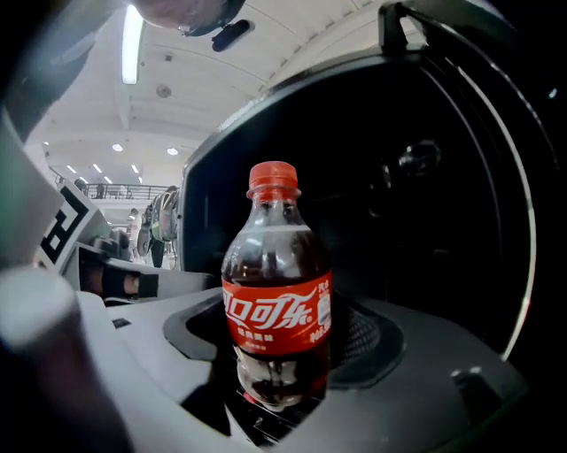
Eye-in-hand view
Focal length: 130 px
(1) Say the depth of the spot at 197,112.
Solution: 144.7 cm
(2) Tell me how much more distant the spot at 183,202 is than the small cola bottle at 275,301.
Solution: 14.8 cm
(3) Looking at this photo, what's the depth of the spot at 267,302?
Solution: 5.7 cm
